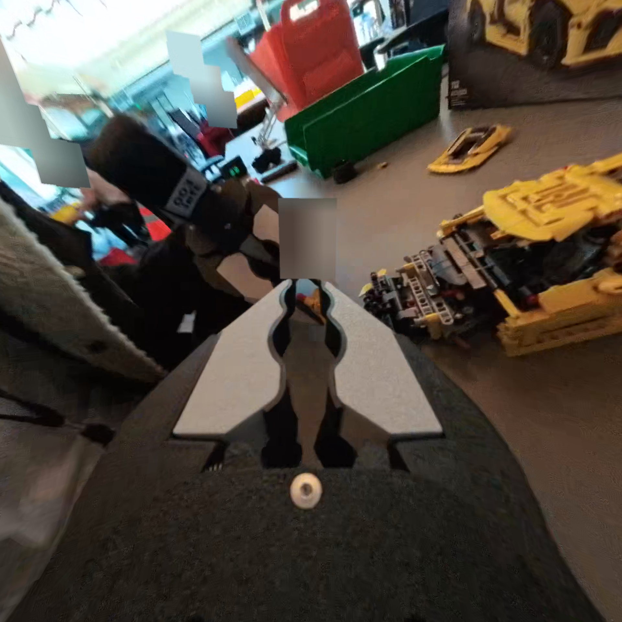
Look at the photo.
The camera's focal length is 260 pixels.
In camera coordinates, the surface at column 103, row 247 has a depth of 344.7 centimeters.
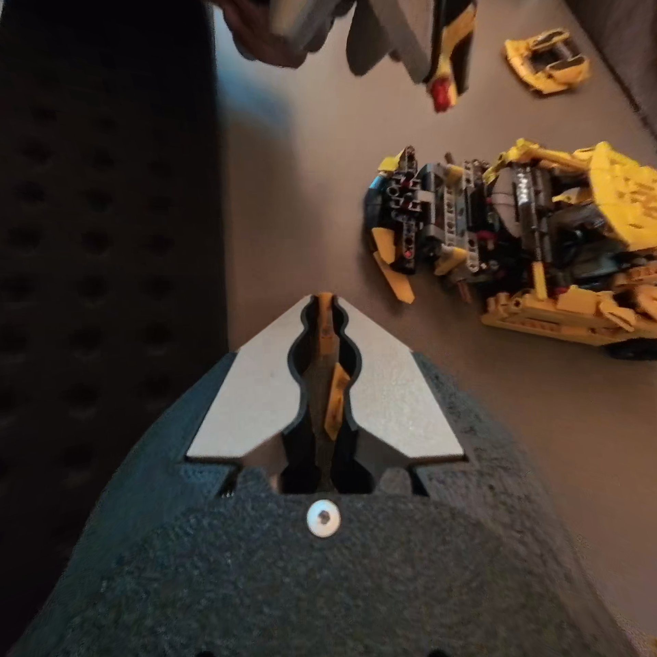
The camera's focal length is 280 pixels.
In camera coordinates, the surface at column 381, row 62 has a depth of 23.6 centimeters.
